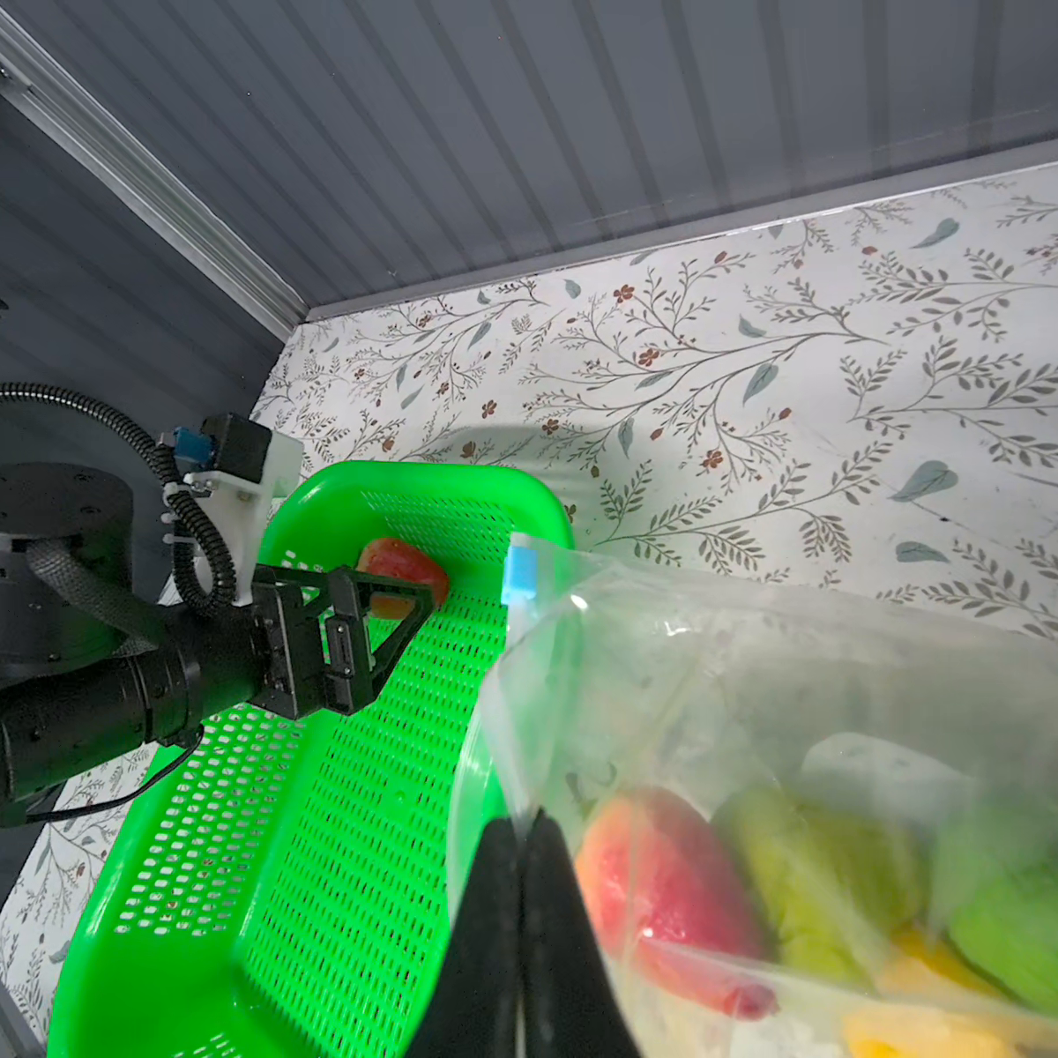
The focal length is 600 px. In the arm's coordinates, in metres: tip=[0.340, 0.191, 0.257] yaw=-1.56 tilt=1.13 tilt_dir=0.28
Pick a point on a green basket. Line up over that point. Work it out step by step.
Green basket: pixel (264, 927)
Where the gripper would land: (751, 902)
Offset right in the image ~ -0.338 m
Offset up in the image ~ -0.002 m
Image right, in the arm's axes = (cos(yaw), sin(yaw)) = (cos(-1.56), sin(-1.56)) = (0.011, -1.000)
Image up, in the arm's axes = (-sin(yaw), cos(yaw)) = (1.000, 0.011)
Move = offset right * image right + offset up * image up = -0.338 * (0.011, -1.000) + (-0.002) * (1.000, 0.011) = (-0.006, 0.338) m
Goal = tip + move = (0.340, 0.191) + (-0.006, 0.338) = (0.334, 0.529) m
Length of the move = sqrt((-0.006)**2 + 0.338**2) = 0.338 m
Already lined up (within 0.02 m)? 0.338 >= 0.02, so no
